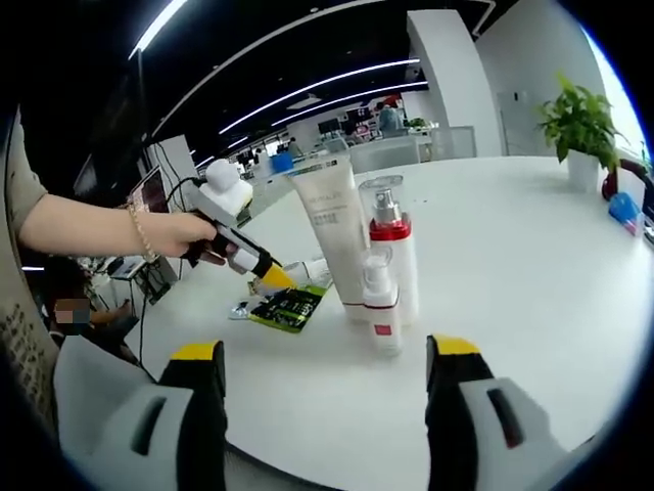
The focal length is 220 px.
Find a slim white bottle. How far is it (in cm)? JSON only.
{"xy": [380, 286], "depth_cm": 15.7}
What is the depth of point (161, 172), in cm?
52.4
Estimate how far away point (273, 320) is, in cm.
30.1
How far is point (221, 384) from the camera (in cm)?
7.7
